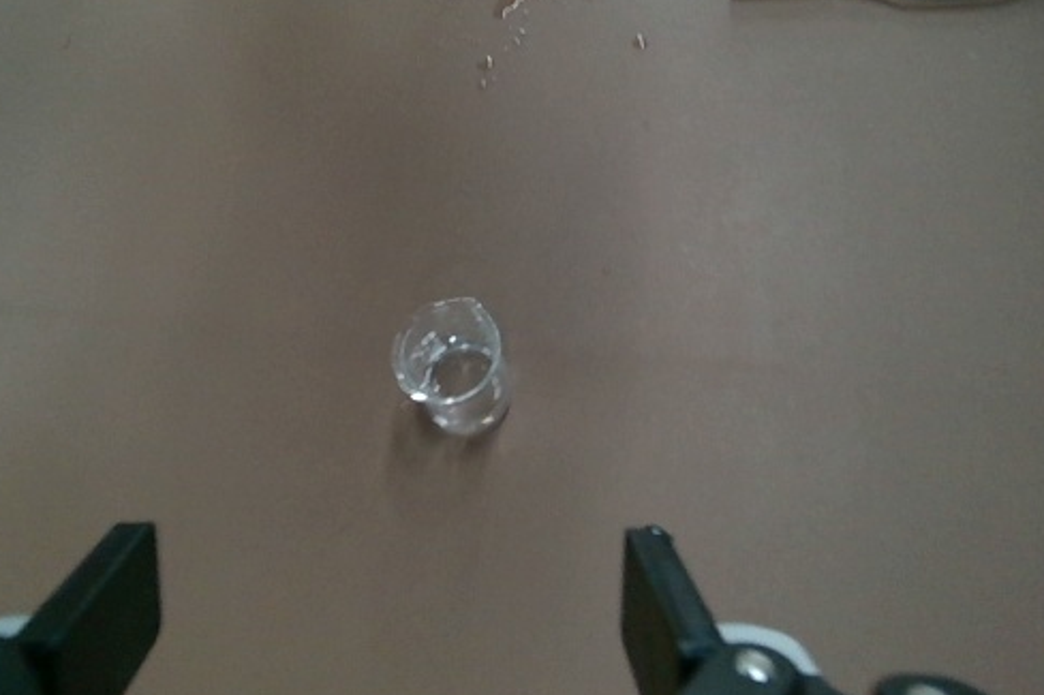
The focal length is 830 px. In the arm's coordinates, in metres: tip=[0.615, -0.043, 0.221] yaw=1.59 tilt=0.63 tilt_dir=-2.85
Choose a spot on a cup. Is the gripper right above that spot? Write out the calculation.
Cup: pixel (450, 366)
Where the gripper would land: (528, 620)
Error right in the image: about -0.034 m
Error up in the image: about 0.120 m
Image right, in the arm's axes = (cos(yaw), sin(yaw)) = (cos(1.59), sin(1.59)) = (-0.019, 1.000)
Image up, in the arm's axes = (-sin(yaw), cos(yaw)) = (-1.000, -0.019)
Move = error right * image right + error up * image up = -0.034 * (-0.019, 1.000) + 0.120 * (-1.000, -0.019) = (-0.119, -0.036) m
Target = tip + move = (0.615, -0.043) + (-0.119, -0.036) = (0.496, -0.079) m
Distance to move = sqrt((-0.119)^2 + (-0.036)^2) = 0.124 m
Lined up (within 0.02 m)? 0.124 >= 0.02, so no
